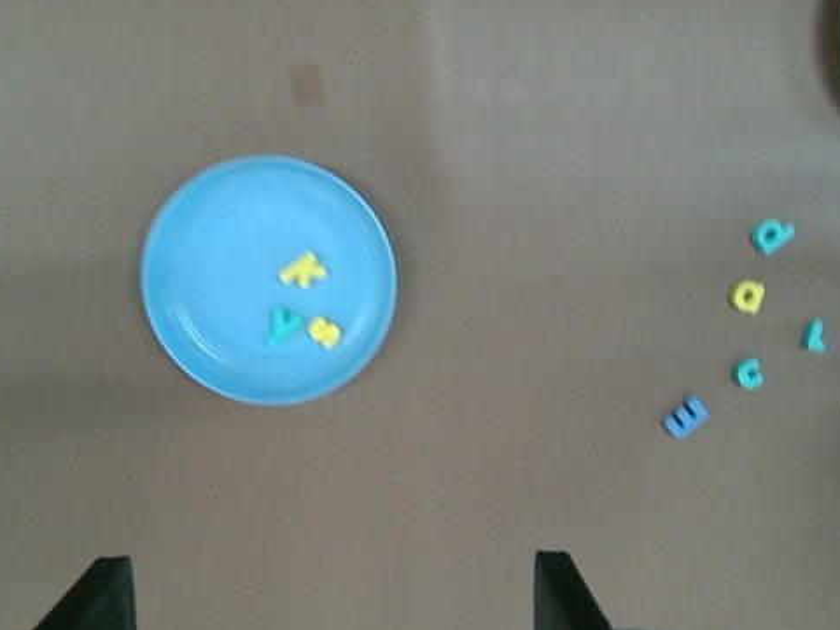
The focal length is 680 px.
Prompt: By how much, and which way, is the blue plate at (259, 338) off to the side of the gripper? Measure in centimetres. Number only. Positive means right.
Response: -9.0

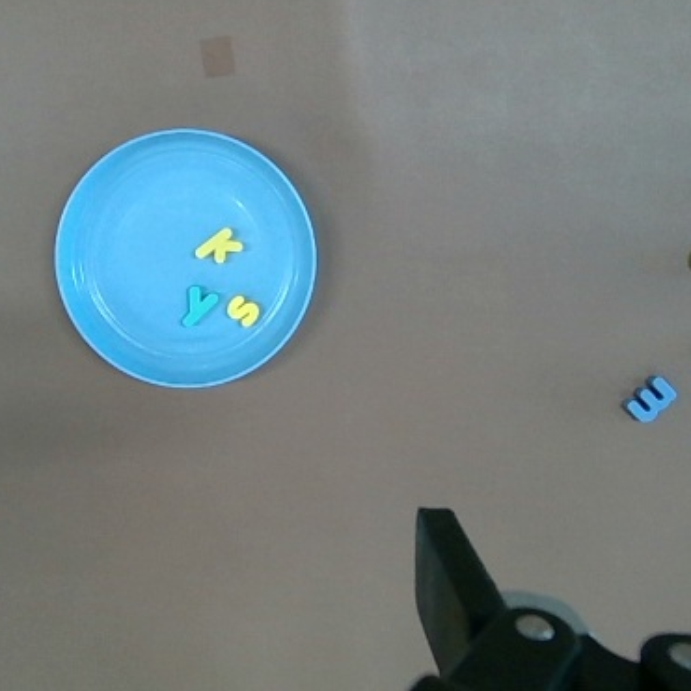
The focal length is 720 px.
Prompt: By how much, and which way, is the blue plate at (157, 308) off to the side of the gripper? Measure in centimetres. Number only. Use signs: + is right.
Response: -6.5

